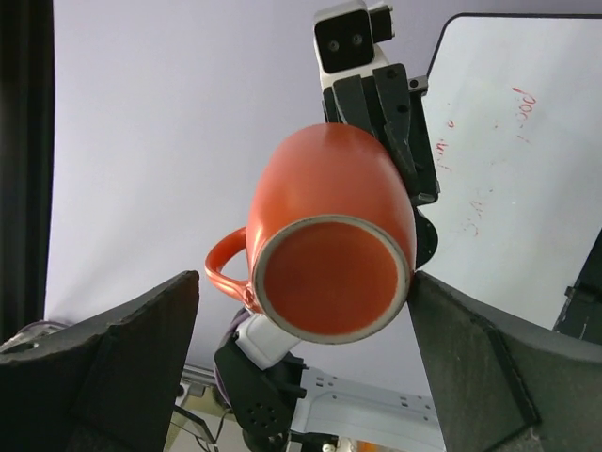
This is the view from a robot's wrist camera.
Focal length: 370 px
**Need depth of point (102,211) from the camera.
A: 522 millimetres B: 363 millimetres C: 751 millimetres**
C

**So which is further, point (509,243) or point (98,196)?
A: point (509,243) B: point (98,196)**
B

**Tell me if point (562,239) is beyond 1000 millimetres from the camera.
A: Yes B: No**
B

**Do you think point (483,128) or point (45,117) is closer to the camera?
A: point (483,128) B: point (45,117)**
A

